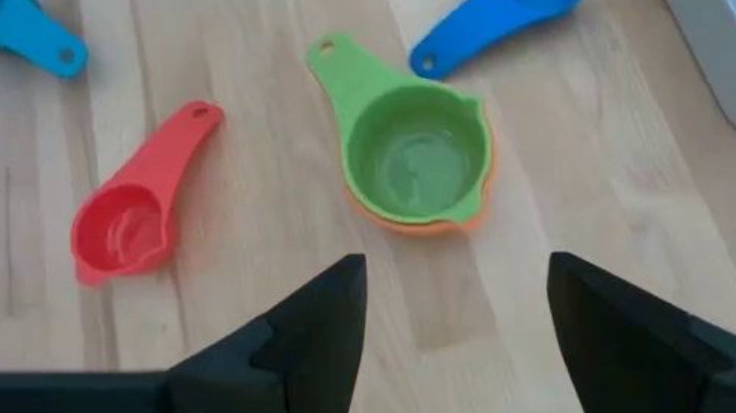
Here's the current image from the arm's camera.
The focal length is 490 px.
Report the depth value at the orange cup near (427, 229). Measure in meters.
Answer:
~0.259 meters
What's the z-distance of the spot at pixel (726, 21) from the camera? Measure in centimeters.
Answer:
~24.4 centimeters
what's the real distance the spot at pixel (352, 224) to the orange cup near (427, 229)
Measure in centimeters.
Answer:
~6.8 centimeters
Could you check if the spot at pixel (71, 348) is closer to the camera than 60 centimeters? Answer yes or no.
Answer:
yes
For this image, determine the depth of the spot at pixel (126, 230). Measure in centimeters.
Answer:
~33.5 centimeters
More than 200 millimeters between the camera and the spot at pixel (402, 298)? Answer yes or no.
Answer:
yes
